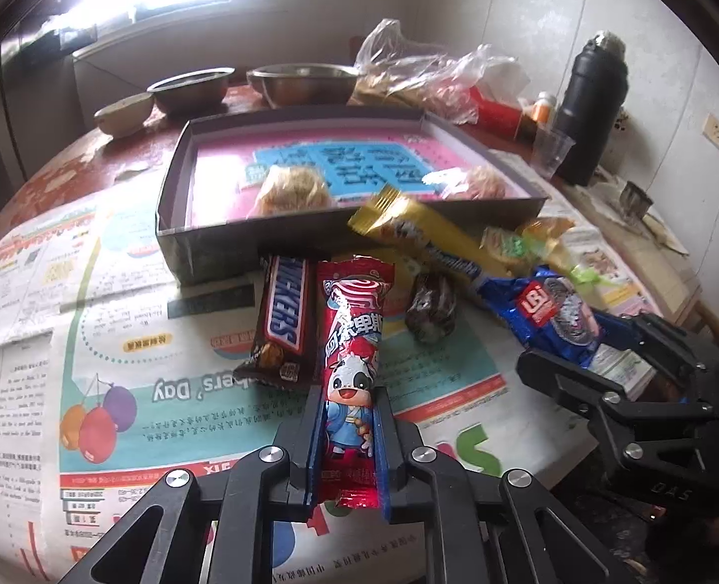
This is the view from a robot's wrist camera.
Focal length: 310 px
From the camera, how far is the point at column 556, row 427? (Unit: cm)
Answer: Close to 13.6 cm.
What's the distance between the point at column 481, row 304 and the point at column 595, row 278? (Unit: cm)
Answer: That's roughly 10.3 cm.
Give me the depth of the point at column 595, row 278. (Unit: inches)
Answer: Estimated at 7.2 in.
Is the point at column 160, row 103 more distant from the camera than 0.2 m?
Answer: Yes.
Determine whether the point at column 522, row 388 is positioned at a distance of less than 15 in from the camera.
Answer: Yes.
